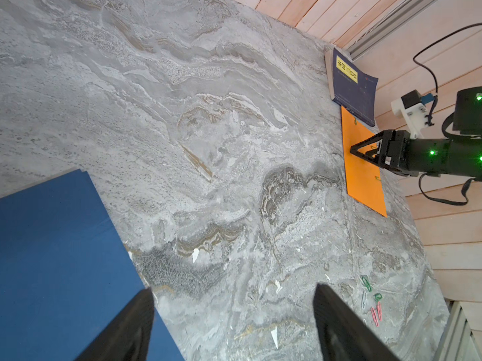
The flat dark-blue paper sheet at pixel (x=24, y=258) — depth? Round it. About 6 in.
The gripper needs to line up with the flat dark-blue paper sheet at pixel (x=24, y=258); what side-to-side move does that take? Round it. Around 6 in left.
